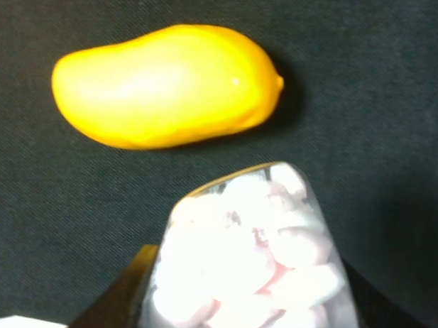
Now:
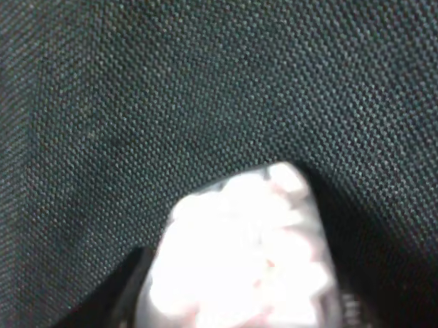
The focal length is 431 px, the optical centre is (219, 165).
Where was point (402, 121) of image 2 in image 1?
out of view
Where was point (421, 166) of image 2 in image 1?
out of view
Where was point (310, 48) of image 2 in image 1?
out of view
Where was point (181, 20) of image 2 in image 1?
out of view
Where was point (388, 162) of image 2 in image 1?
out of view
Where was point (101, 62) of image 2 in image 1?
out of view
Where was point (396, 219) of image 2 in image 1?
out of view
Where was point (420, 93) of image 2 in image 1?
out of view
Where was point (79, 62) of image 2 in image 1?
out of view
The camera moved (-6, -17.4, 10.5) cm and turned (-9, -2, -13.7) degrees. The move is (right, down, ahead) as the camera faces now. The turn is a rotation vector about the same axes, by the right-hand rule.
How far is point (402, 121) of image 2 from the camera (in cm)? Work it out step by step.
Match in image 1: out of view, so can't triangulate
Depth by eye ≈ 12.1 cm
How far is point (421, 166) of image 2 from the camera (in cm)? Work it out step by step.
Match in image 1: out of view, so can't triangulate
Depth by eye ≈ 12.4 cm
